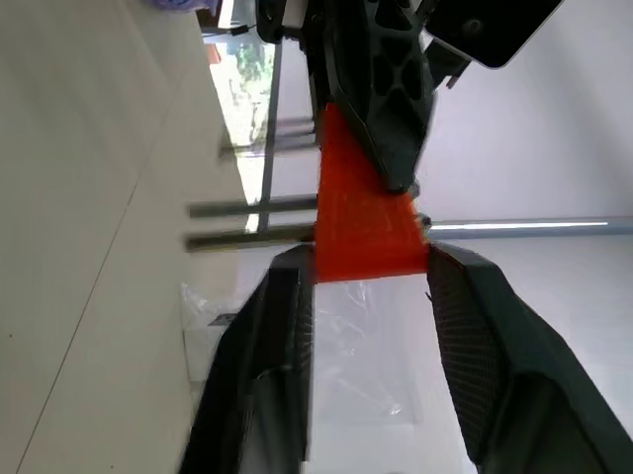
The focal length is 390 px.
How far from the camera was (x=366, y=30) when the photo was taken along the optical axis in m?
0.105

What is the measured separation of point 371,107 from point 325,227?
35 mm

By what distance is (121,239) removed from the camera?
0.420 m

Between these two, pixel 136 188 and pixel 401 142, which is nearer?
pixel 401 142

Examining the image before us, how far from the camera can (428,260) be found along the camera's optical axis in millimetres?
95

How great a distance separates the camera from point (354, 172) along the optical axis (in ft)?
0.368

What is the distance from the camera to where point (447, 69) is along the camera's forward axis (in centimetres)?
15.9

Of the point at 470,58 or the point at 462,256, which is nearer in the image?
the point at 462,256

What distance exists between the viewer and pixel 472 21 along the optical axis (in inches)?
5.49

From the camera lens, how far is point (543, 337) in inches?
2.46

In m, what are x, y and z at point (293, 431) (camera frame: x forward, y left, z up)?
(0.068, 0.003, -0.034)

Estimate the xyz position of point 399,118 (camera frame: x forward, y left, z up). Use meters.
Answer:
(0.107, -0.024, 0.032)

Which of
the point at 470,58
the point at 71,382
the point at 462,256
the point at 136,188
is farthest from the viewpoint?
the point at 136,188

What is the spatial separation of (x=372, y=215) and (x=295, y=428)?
58 mm

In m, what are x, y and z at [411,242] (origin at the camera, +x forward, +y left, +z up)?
(0.099, -0.026, -0.001)

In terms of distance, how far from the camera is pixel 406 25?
109 mm

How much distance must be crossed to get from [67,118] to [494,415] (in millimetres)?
401

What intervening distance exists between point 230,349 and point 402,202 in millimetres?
63

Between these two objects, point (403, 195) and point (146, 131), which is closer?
point (403, 195)

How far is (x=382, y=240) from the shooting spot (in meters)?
0.100

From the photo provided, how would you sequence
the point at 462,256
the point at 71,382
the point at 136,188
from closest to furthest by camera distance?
the point at 462,256 < the point at 71,382 < the point at 136,188
